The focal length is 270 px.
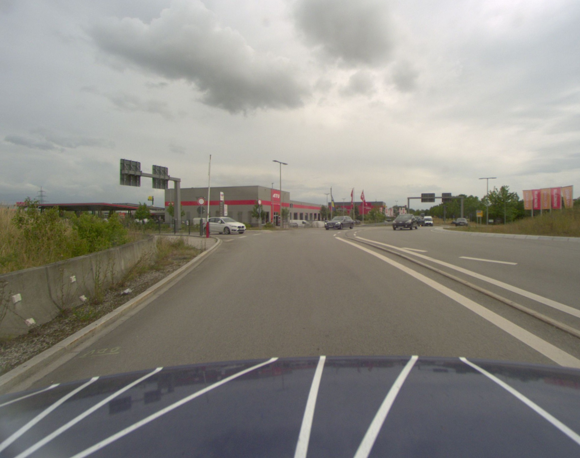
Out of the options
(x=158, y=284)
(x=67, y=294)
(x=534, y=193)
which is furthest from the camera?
(x=534, y=193)

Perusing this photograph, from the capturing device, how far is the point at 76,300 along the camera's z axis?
16.3 ft

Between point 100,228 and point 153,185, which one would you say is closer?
point 100,228

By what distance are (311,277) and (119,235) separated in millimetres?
5523

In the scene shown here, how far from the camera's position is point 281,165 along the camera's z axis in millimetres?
32602

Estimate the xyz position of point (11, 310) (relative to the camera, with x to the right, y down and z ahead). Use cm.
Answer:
(-349, 102, 398)

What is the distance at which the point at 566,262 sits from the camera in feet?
23.3

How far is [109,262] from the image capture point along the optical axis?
6.29 meters

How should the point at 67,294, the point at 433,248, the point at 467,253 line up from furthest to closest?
the point at 433,248 → the point at 467,253 → the point at 67,294

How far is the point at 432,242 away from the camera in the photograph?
43.0ft

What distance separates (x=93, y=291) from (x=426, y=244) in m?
12.5

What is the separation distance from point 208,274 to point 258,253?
3743 mm

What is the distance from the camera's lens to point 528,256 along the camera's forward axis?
8.36 m

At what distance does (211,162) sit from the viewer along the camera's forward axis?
20016mm

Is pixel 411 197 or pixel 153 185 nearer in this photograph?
pixel 153 185

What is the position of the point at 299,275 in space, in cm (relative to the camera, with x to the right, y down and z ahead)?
(30, 121, 717)

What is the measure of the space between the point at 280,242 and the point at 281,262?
689cm

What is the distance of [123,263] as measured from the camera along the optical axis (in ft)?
22.7

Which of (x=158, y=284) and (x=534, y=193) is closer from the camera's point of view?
(x=158, y=284)

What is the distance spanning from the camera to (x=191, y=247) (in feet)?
48.8

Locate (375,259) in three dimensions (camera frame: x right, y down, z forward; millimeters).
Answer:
(2982, 1047, 9099)

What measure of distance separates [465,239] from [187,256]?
13.6 meters

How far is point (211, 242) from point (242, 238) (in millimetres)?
3291
